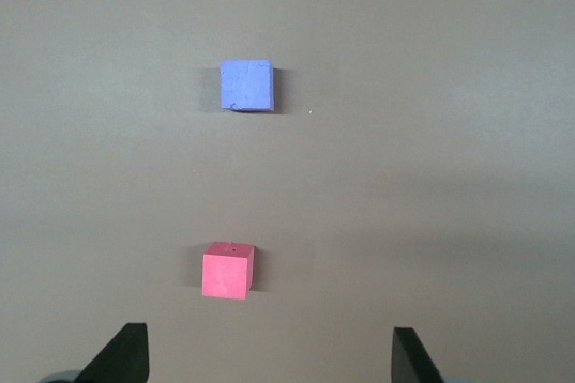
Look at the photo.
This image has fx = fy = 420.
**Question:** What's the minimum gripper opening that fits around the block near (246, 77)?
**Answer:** Roughly 2.6 in.

